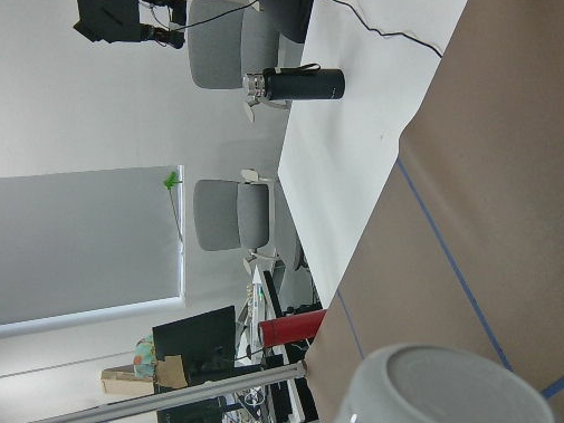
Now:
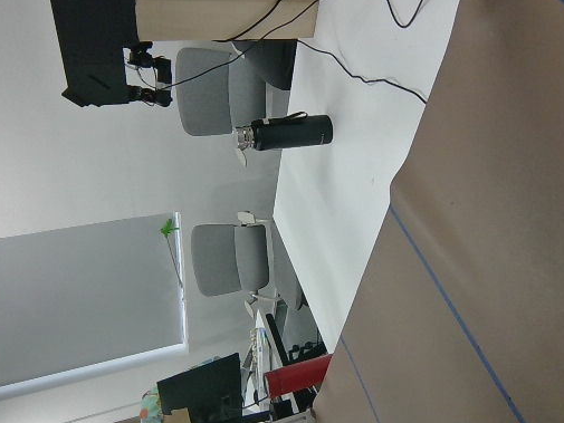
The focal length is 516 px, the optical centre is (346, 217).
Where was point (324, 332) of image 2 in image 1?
[320, 288]
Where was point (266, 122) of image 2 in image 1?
[278, 71]
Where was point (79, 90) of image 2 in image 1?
[91, 24]
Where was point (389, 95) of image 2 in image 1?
[405, 49]
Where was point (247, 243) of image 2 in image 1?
[249, 201]
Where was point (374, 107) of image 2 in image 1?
[389, 62]
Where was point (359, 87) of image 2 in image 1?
[375, 41]
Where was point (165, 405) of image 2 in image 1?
[159, 351]
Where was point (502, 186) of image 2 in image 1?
[513, 138]
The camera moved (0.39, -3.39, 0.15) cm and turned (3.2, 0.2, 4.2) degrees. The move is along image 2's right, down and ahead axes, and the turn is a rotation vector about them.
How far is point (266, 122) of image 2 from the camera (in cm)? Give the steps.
Same point in image 1: (278, 71)
Lens distortion: small
Corrected for the turn = (278, 71) rotated by (-3.2, -0.2, -4.2) degrees = (268, 107)
Disparity in y = 107 - 122 = -15 px
Pixels from centre = 107 - 217 = -110 px
Depth = (focal length × move down - pixels from centre × move ahead) / disparity = (516 × (-3.39) - (-110) × 0.15) / (-15) = (-1749.24 - (-16.5)) / (-15) = -1732.74 / (-15) = 115.5 cm
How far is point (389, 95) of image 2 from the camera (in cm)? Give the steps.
Same point in image 1: (405, 49)
Lens distortion: small
Corrected for the turn = (405, 49) rotated by (-3.2, -0.2, -4.2) degrees = (391, 77)
Disparity in y = 77 - 95 = -18 px
Pixels from centre = 77 - 217 = -140 px
Depth = (focal length × move down - pixels from centre × move ahead) / disparity = (516 × (-3.39) - (-140) × 0.15) / (-18) = (-1749.24 - (-21)) / (-18) = -1728.24 / (-18) = 96.0 cm
